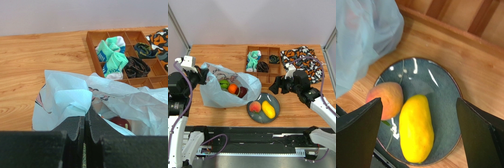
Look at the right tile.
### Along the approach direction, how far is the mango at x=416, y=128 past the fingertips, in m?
0.02 m ahead.

